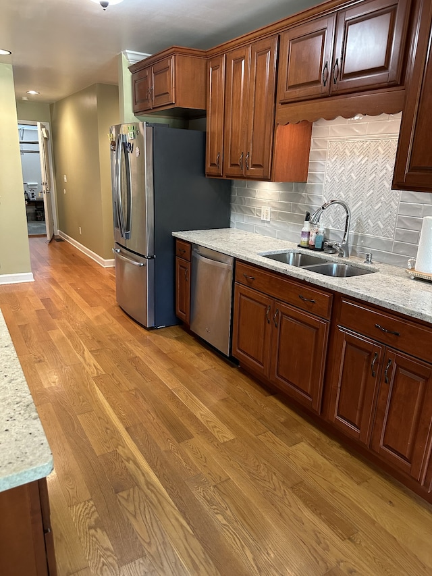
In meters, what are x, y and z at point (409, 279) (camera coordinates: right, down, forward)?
(1.03, -0.04, 2.17)

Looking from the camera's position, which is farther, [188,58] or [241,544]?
[188,58]

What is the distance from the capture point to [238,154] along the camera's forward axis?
3109 mm

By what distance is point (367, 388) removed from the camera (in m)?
1.98

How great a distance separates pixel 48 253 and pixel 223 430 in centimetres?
552

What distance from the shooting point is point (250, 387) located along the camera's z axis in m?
2.85

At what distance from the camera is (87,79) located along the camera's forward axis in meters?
5.21

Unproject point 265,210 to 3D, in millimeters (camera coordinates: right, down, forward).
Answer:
(417, -653, 3439)

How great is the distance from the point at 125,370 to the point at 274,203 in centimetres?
177

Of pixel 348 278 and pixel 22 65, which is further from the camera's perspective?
pixel 22 65

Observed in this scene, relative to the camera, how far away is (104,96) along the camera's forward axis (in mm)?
5477

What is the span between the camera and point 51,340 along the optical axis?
3.51 metres

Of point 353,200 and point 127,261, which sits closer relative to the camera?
point 353,200

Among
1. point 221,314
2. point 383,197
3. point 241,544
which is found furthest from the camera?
point 221,314

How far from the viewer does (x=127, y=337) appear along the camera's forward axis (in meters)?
3.60

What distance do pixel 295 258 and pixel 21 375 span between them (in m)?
2.18

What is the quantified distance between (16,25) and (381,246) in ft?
10.8

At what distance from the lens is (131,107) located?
4.04m

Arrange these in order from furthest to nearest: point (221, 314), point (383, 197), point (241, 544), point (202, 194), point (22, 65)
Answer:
point (22, 65) → point (202, 194) → point (221, 314) → point (383, 197) → point (241, 544)

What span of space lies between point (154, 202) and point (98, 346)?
1.29 meters

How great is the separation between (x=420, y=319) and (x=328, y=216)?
1343mm

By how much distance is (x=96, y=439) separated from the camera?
89.4 inches

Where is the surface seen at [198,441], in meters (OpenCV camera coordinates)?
(-0.10, 0.85, 2.27)
